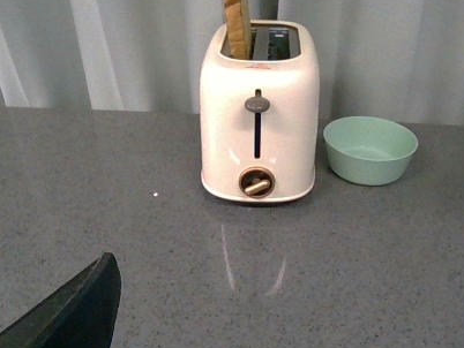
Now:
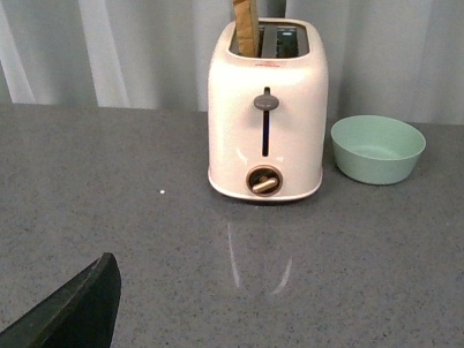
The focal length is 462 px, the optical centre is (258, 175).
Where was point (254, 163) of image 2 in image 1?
[246, 164]
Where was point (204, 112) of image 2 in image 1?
[197, 114]
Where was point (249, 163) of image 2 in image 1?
[242, 164]
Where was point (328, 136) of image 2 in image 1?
[320, 137]
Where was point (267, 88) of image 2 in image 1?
[258, 90]
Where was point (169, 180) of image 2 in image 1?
[162, 182]
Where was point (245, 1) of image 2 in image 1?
[236, 4]
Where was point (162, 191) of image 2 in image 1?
[155, 194]
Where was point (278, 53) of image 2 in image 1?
[270, 55]
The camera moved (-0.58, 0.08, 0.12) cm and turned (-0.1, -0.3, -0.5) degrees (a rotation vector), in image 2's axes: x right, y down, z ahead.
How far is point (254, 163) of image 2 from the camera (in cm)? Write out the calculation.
Match in image 1: (246, 164)
Lens distortion: small
Without the rotation = (246, 164) rotated by (0.1, 0.3, 0.5) degrees = (249, 163)
Parallax in x = 249 - 254 = -5 px, too small to triangulate
Depth ≈ 49.1 cm
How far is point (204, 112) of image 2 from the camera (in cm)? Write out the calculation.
Match in image 1: (197, 114)
Lens distortion: small
Without the rotation = (197, 114) rotated by (0.1, 0.3, 0.5) degrees = (200, 113)
Parallax in x = 200 - 204 = -4 px, too small to triangulate
Depth ≈ 76.4 cm
